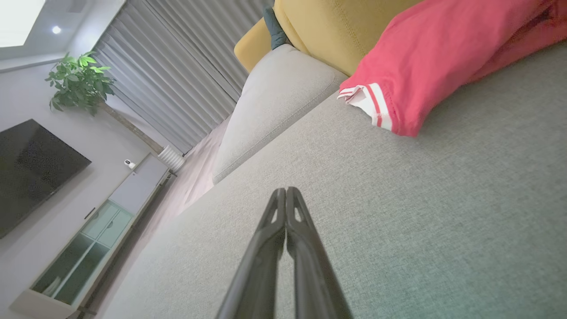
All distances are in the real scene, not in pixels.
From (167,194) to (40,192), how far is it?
3.923ft

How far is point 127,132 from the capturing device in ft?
10.806

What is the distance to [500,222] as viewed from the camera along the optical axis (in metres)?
0.128

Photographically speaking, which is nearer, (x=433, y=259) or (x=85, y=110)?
(x=433, y=259)

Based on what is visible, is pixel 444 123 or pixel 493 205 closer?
pixel 493 205

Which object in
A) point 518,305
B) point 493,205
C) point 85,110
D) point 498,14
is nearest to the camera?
point 518,305

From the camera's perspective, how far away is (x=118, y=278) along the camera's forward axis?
6.113ft

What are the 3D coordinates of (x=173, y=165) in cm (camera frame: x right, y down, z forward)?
(-175.3, -18.6, 346.5)

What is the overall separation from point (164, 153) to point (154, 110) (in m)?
0.973

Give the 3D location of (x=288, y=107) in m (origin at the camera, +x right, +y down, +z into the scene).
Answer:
(0.014, -0.207, 0.651)

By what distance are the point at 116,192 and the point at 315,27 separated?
2624 mm

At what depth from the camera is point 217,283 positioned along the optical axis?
257 mm

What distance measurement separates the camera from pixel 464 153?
16.5 cm

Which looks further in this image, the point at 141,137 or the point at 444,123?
the point at 141,137

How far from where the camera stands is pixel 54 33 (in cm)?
274.3

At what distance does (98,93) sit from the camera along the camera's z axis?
2856 millimetres

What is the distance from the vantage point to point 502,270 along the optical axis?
11.6 cm

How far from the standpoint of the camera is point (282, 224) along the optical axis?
0.080 meters

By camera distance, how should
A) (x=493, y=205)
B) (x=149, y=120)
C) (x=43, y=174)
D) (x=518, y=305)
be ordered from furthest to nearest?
(x=149, y=120), (x=43, y=174), (x=493, y=205), (x=518, y=305)

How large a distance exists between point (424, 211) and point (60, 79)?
402.4cm

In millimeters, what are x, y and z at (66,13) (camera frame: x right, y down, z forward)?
(-2863, -2148, 2659)

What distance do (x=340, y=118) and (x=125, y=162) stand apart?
3496mm

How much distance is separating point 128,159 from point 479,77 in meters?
3.722
